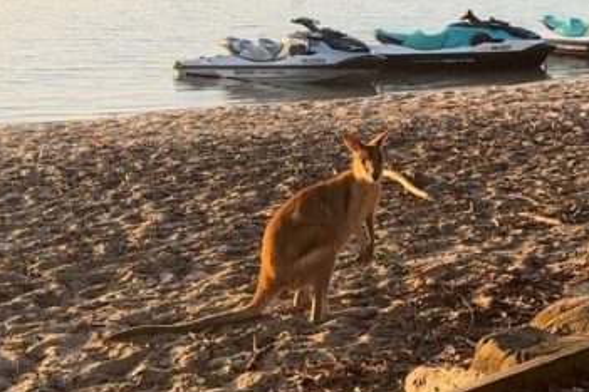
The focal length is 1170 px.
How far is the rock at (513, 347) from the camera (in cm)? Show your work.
Edges: (469, 368), (557, 336)
Actual size ~ 37.2 cm
Apparent size = sqrt((557 - 469)**2 + (368 - 336)**2) = 94 px
Depth = focal length * actual size / apparent size = 1170 * 37.2 / 94 = 463.0 cm
